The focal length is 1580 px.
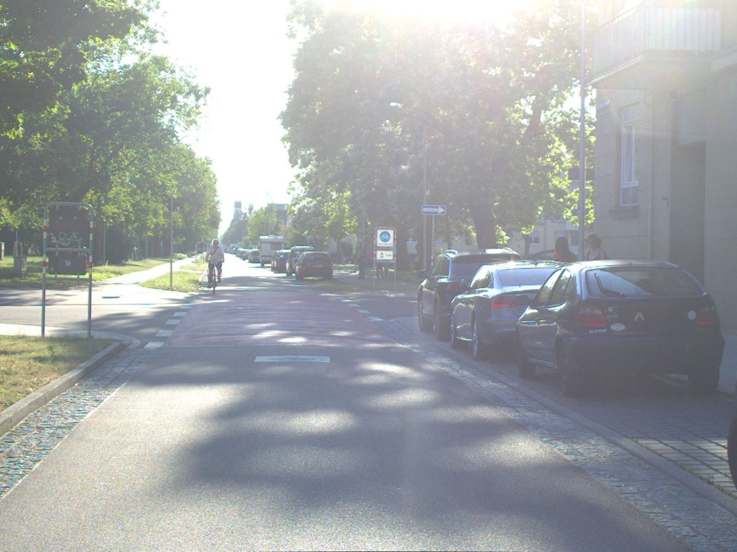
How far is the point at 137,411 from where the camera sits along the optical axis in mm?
14272

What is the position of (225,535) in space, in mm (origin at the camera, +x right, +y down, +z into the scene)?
(-747, 1344, 8234)

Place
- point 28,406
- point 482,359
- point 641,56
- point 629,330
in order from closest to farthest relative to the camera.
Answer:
point 28,406 → point 629,330 → point 482,359 → point 641,56

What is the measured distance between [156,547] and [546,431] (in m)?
6.27

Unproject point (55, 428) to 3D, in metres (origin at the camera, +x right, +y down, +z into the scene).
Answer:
(-2.58, 1.25, 13.03)

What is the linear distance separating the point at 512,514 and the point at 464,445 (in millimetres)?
3216

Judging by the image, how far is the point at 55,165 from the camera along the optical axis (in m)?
50.5

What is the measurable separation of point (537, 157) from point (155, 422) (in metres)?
46.1

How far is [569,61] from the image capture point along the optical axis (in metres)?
54.5

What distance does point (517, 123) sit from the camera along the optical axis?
6477cm

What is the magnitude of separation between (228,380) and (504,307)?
15.5ft

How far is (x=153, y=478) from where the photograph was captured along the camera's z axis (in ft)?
33.7

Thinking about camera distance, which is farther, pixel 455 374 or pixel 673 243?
pixel 673 243

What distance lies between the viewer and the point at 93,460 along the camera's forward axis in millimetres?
11095

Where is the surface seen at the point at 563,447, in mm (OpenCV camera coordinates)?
(1544, 1351, 12481)

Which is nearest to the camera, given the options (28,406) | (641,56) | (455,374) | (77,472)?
(77,472)

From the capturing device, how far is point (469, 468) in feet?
36.2

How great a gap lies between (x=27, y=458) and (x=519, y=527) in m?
4.13

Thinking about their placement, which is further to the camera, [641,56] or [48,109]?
[641,56]

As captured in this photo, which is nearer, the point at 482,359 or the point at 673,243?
the point at 482,359

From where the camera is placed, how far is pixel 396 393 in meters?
16.3

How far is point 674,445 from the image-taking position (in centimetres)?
1246

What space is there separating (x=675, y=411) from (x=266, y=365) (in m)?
6.50
